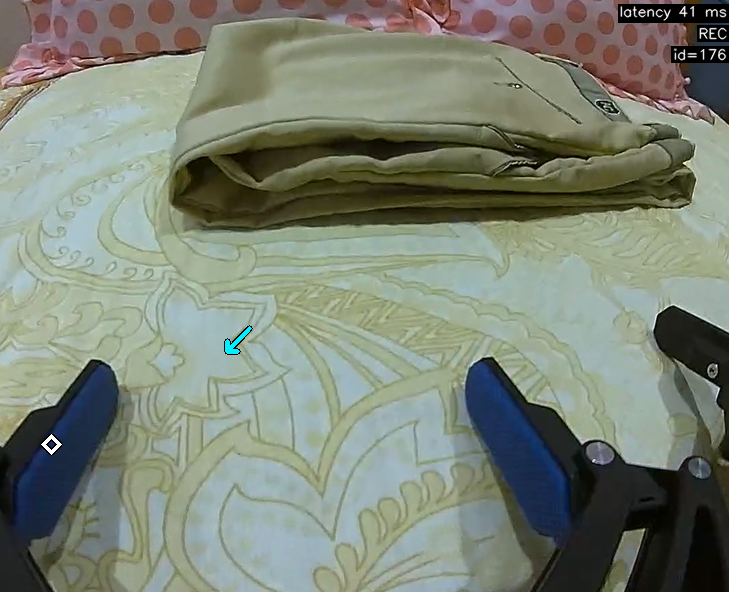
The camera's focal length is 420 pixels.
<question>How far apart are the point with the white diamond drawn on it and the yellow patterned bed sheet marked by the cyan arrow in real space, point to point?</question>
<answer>Somewhere around 60mm.</answer>
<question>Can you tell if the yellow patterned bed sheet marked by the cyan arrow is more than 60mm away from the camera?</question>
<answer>yes</answer>
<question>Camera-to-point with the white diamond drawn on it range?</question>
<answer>Its depth is about 65mm.</answer>
